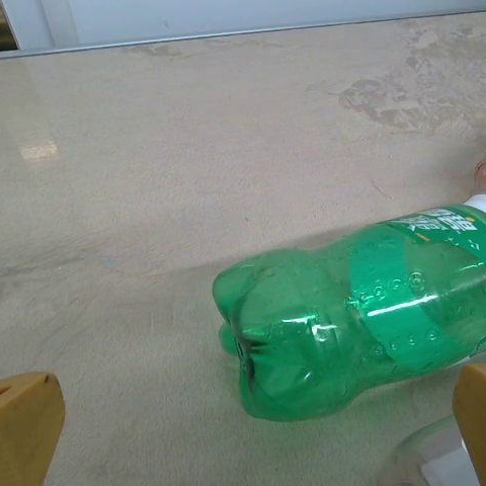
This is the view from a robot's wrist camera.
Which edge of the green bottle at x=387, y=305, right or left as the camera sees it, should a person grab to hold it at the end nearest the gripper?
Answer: Left.
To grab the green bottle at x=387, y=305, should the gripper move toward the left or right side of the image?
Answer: Right.
